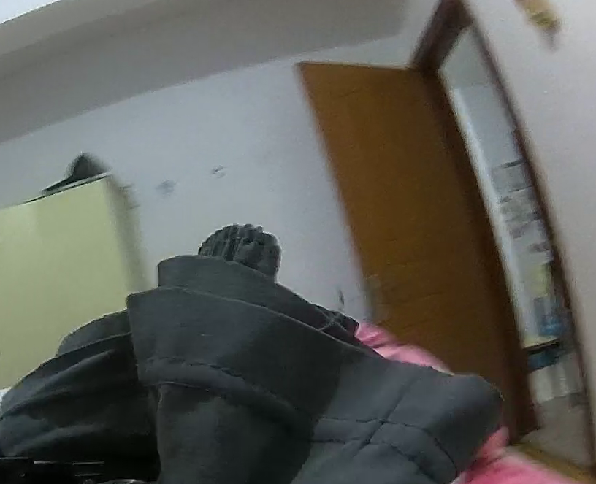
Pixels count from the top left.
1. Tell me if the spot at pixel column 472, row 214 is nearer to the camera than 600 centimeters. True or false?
True.
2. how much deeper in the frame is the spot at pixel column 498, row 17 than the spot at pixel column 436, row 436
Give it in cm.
170 centimeters.
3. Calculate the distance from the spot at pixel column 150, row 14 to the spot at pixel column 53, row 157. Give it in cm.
89 centimeters.
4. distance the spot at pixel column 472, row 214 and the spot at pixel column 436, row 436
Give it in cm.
270 centimeters.
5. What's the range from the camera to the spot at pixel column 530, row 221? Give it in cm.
250 centimeters.
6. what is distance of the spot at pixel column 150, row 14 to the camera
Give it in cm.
256 centimeters.
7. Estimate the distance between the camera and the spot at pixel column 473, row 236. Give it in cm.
262 centimeters.
